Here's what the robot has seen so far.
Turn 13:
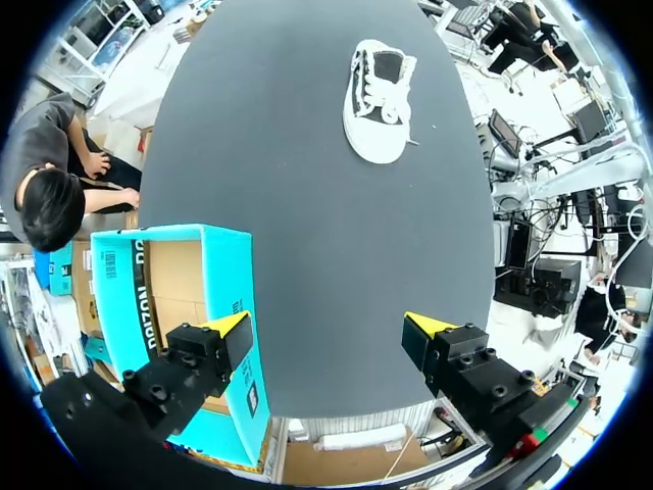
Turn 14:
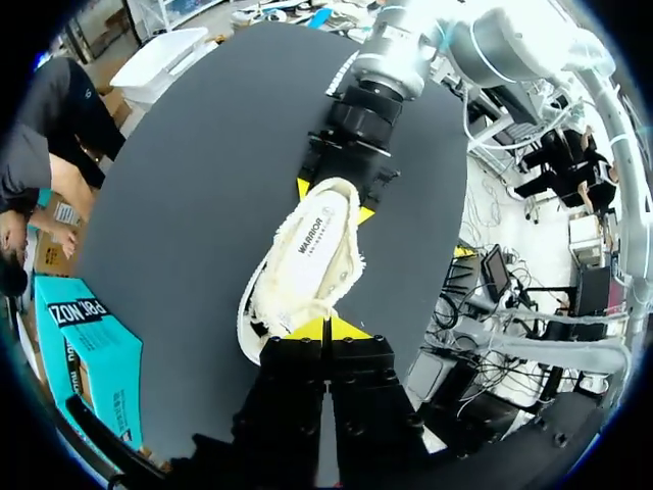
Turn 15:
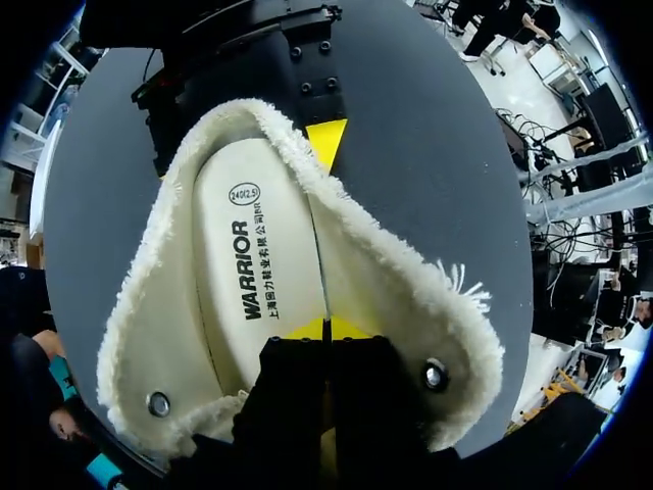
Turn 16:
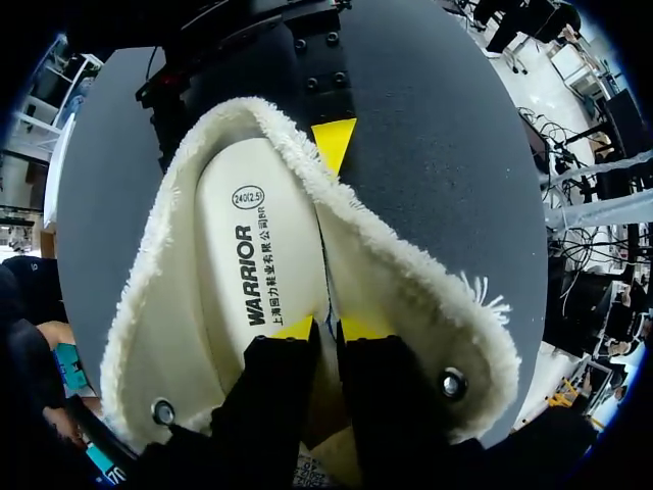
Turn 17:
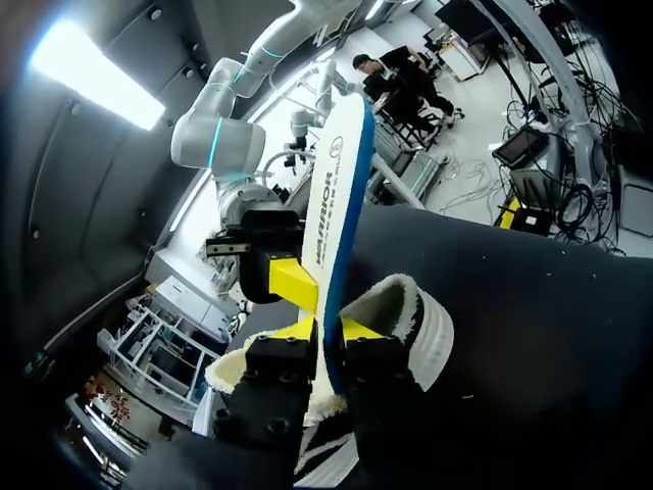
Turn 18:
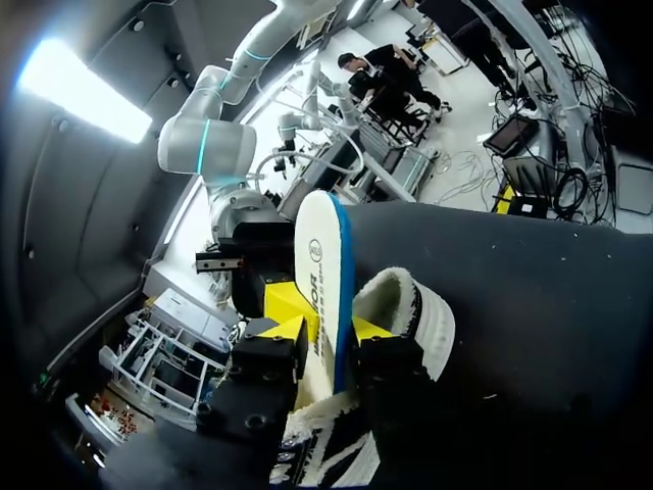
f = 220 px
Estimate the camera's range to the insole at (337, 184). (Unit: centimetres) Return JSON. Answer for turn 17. {"result_cm": 11.2}
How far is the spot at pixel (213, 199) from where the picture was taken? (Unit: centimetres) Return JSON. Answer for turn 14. {"result_cm": 29.1}
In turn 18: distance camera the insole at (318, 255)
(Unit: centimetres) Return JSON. {"result_cm": 11.5}
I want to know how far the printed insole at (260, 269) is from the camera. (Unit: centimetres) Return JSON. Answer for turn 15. {"result_cm": 10.2}
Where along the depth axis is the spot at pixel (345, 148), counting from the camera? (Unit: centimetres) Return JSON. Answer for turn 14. {"result_cm": 27.0}
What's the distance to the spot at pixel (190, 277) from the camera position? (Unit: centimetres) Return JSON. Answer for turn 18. {"result_cm": 426.0}
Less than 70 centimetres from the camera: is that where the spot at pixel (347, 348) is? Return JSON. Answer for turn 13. {"result": true}
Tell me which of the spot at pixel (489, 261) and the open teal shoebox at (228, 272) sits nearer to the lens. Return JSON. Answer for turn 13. {"result": "open teal shoebox at (228, 272)"}
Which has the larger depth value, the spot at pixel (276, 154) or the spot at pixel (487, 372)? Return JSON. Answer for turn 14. {"result": "spot at pixel (487, 372)"}
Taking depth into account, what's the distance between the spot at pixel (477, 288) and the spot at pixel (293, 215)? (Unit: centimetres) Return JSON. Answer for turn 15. {"result_cm": 14.6}
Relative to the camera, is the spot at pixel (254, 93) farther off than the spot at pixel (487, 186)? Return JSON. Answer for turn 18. {"result": true}
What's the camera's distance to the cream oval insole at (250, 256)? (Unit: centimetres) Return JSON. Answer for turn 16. {"result_cm": 9.5}
